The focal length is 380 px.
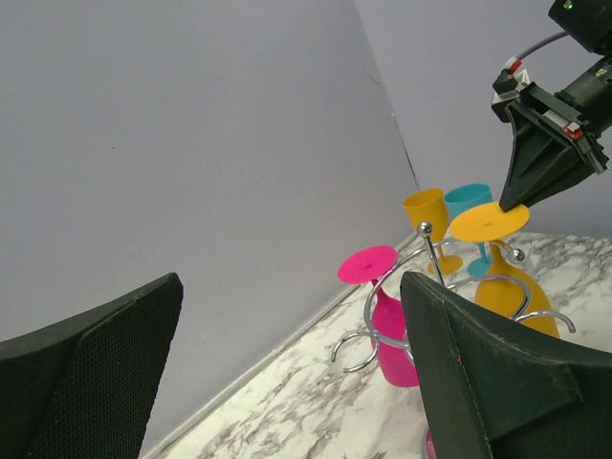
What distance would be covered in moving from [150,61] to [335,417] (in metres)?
0.654

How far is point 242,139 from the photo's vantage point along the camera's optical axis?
73.3cm

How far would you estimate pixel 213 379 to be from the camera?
0.737 meters

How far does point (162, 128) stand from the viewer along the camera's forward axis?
650mm

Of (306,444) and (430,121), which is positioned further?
(430,121)

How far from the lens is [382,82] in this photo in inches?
36.30

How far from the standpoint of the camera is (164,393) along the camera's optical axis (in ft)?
2.254

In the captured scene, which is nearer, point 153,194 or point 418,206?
point 153,194

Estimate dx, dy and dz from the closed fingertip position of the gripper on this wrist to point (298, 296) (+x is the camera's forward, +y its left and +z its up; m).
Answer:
(0.685, 0.017, -0.120)

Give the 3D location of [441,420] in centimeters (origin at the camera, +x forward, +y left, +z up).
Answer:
(10.9, -3.9, -5.4)

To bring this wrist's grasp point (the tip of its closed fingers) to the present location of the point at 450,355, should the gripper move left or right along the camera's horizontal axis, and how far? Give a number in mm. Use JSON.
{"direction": "right", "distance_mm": 45}

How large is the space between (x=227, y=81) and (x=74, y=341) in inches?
27.85

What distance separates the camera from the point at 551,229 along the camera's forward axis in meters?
0.800

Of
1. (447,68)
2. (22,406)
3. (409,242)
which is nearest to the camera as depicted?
(22,406)

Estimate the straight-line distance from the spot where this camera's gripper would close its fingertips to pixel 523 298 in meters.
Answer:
0.326

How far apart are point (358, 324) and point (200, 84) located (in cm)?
54.8

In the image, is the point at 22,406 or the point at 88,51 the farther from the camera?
the point at 88,51

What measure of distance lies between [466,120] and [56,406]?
886 mm

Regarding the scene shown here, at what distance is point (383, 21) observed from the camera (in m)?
0.834

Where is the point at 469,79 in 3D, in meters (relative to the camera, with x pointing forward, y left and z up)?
(0.764, -0.328, 0.318)

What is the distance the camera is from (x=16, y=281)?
1.813ft

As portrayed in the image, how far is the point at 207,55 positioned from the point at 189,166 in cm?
20.7

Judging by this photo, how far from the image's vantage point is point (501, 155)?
798 mm

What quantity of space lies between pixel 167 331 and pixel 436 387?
92 millimetres

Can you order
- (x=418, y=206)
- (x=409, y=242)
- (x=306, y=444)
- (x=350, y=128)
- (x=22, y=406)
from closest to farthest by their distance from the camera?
(x=22, y=406) → (x=306, y=444) → (x=418, y=206) → (x=350, y=128) → (x=409, y=242)

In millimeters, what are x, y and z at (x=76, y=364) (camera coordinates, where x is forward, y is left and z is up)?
(80, 50, -28)

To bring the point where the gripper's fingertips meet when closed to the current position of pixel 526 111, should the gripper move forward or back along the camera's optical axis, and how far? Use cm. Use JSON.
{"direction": "forward", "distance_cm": 23.1}
